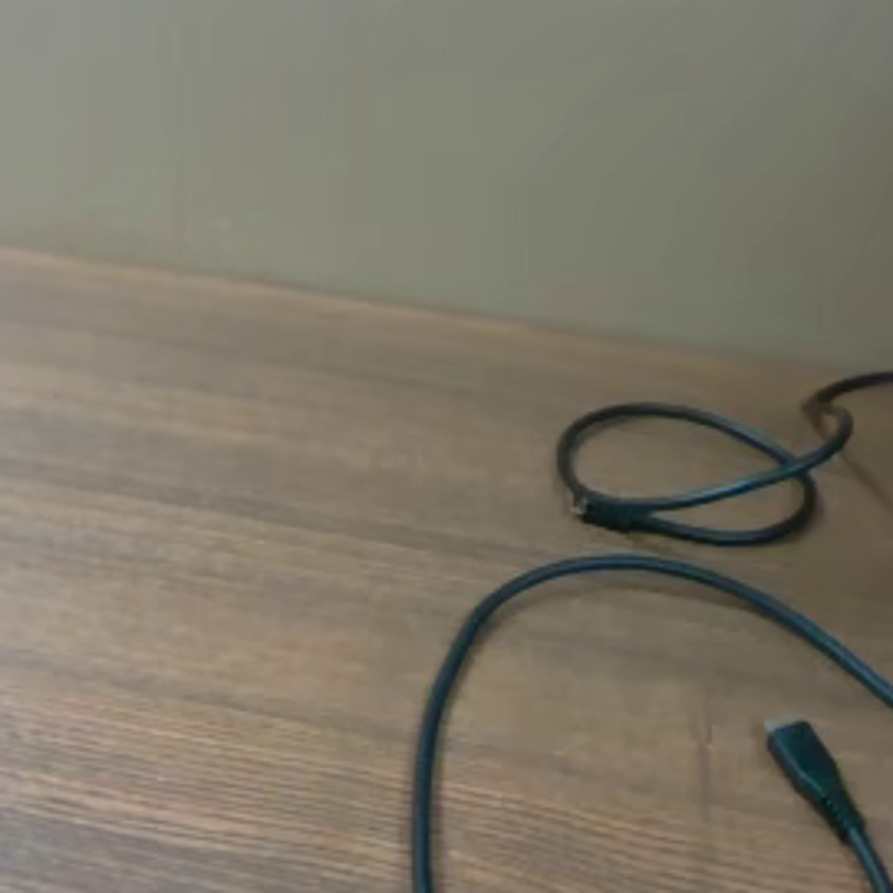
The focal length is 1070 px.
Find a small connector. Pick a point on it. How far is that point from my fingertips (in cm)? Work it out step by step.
Where the fingertips would meet: at (461, 732), depth ≈ 9.5 cm
Small connector: at (808, 766), depth ≈ 33.7 cm
Ahead = object depth - fingertip depth = 33.7 - 9.5 = 24.2 cm
Right of the fingertips ≈ 10.9 cm
Down from the fingertips ≈ 10.0 cm
Total distance = √(ahead² + right² + down²) = √(24.2² + 10.9² + 10.0²) = 28.4 cm
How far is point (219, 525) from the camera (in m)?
0.43
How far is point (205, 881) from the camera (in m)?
0.28
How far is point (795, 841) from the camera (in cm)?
31.8
